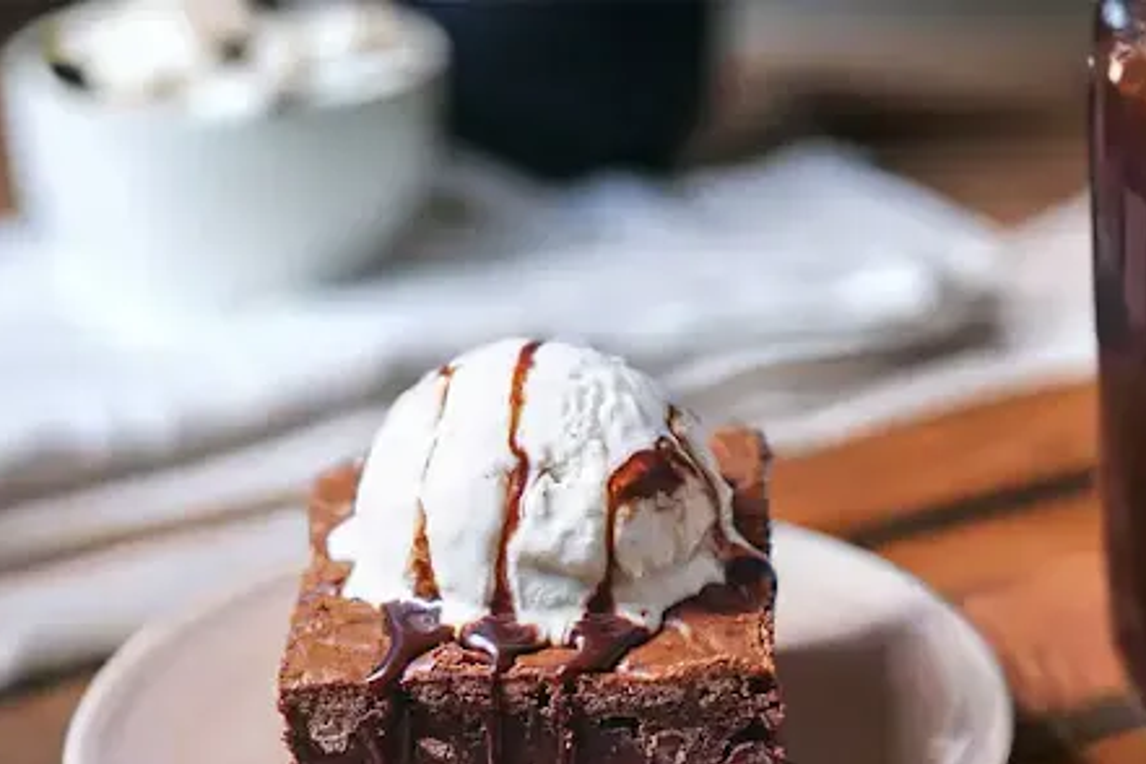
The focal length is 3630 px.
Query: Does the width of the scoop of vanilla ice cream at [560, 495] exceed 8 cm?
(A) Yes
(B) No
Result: (B) No
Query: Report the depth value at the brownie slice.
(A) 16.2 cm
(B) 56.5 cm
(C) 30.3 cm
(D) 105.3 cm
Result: (B) 56.5 cm
